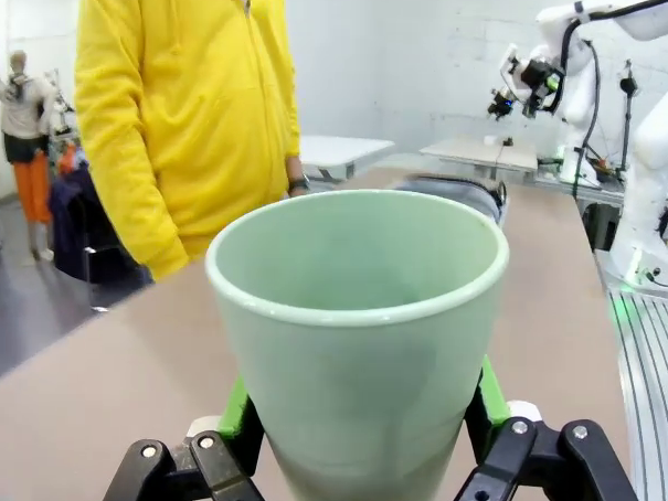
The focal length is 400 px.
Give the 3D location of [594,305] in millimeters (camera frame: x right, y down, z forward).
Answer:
(355, 74, 461)

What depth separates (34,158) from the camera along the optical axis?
2.32 metres

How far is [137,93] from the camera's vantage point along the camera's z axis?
1.768ft

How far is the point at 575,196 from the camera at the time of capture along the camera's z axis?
1620mm

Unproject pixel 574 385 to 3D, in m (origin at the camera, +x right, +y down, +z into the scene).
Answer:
(0.240, 0.134, 0.333)

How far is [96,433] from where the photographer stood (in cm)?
28.6

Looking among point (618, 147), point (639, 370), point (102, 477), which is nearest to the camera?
point (102, 477)

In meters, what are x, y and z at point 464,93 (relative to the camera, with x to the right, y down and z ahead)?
(1.135, -1.373, 3.179)

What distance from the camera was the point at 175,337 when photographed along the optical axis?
16.62 inches

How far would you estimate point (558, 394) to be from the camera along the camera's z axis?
32.5 centimetres

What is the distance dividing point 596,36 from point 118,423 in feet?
11.95

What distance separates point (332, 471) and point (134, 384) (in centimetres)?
33.1

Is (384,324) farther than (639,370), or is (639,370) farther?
(639,370)

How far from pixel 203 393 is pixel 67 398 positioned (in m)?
0.15

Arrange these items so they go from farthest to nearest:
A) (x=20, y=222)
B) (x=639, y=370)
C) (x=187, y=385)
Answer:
(x=20, y=222), (x=639, y=370), (x=187, y=385)

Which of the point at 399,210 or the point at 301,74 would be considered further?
the point at 301,74

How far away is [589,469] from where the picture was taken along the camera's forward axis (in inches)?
2.79

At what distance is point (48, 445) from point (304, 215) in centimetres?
33.6

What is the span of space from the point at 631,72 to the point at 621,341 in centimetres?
196.9

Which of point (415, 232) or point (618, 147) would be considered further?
point (618, 147)

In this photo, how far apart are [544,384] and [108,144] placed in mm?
648

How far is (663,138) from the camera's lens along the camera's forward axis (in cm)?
59.9

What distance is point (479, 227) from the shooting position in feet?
0.35
